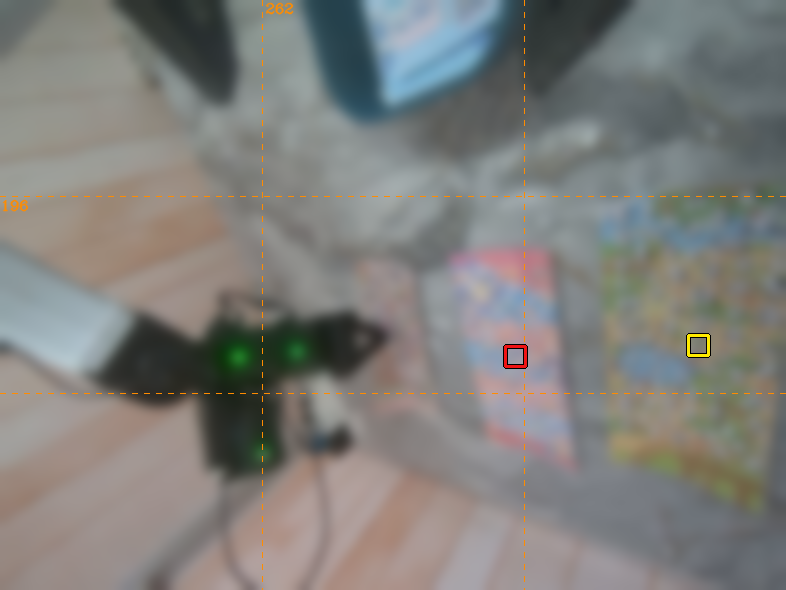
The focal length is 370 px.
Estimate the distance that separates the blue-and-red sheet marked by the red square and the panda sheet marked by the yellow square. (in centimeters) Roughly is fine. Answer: Just about 14 cm.
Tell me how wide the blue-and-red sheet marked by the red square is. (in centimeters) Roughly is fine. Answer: Around 9 cm, I'd say.
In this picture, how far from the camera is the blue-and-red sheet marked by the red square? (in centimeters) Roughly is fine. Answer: The blue-and-red sheet marked by the red square sits about 36 cm away.
